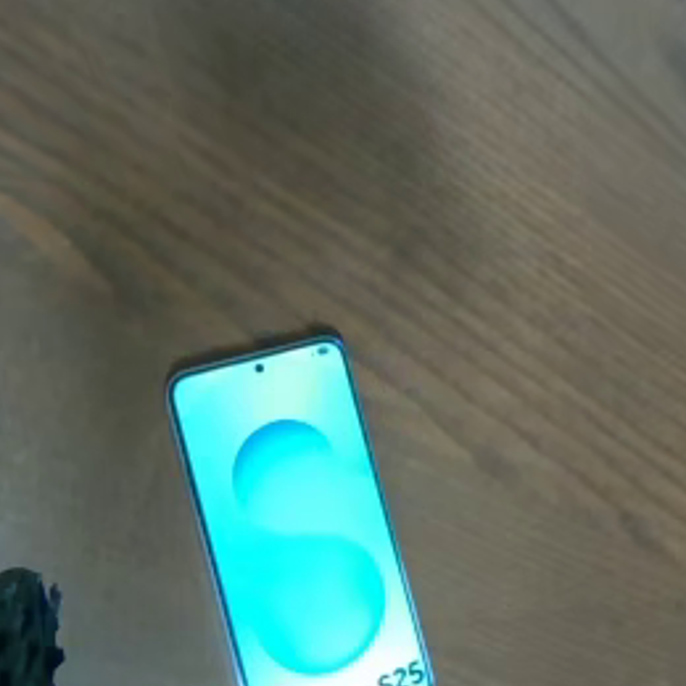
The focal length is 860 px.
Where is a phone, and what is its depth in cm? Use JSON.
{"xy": [302, 547], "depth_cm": 31.6}
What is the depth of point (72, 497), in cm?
29.1
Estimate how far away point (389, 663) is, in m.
0.32
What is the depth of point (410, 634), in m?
0.33
